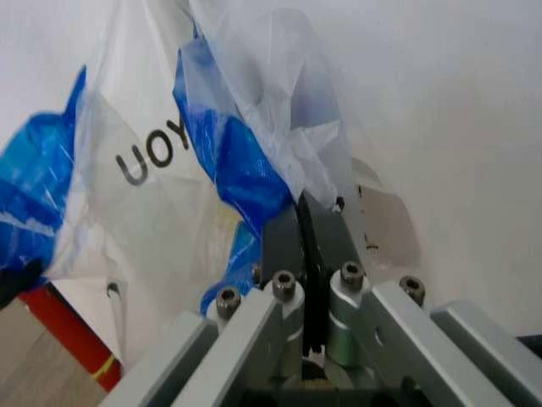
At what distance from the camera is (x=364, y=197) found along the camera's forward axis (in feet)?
1.170

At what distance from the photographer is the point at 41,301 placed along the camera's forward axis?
2.669 ft

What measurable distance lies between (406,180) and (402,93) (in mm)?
84

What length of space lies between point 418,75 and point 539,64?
0.329 feet

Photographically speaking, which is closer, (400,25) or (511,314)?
(400,25)

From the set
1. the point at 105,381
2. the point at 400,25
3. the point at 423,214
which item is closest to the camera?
the point at 400,25

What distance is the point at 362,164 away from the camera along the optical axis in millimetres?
349

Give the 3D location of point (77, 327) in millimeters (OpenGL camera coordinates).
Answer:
(-600, -288, -861)

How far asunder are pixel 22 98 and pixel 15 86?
17 mm

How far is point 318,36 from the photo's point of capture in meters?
0.298

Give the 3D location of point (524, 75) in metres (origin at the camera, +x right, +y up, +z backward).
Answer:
(0.248, 0.094, -0.262)

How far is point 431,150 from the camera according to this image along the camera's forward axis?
0.318 metres

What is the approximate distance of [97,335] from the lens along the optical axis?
885mm

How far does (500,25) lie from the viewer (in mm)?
251

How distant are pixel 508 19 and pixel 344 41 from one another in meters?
0.145

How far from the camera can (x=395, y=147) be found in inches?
12.93

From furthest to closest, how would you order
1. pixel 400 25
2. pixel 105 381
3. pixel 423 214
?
pixel 105 381 → pixel 423 214 → pixel 400 25

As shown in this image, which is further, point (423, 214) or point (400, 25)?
point (423, 214)

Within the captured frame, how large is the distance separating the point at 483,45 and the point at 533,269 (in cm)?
23.5

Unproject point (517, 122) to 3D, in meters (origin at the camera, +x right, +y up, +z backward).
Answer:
(0.258, 0.064, -0.280)

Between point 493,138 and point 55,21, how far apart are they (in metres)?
0.575

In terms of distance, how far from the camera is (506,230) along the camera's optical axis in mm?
332

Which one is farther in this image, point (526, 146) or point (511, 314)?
point (511, 314)
